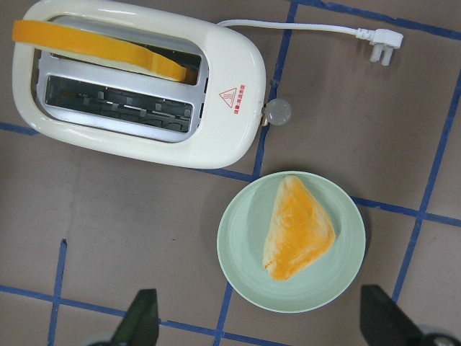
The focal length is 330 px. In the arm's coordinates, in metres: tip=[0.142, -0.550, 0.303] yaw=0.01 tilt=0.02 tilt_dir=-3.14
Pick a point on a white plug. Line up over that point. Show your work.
White plug: at (386, 40)
Spot straight below the gripper: (246, 196)
Offset right in the image: about 0.173 m
Offset up in the image: about 0.195 m
Image right, in the arm's axes = (cos(yaw), sin(yaw)) = (cos(0.01), sin(0.01)) = (1.000, 0.010)
Image up, in the arm's axes = (-sin(yaw), cos(yaw)) = (-0.010, 1.000)
Move = offset right * image right + offset up * image up = 0.173 * (1.000, 0.010) + 0.195 * (-0.010, 1.000) = (0.171, 0.197) m
Goal = tip + move = (0.142, -0.550) + (0.171, 0.197) = (0.313, -0.353) m
Length of the move = sqrt(0.171^2 + 0.197^2) = 0.261 m
Already lined up (within 0.02 m)? 0.261 >= 0.02, so no
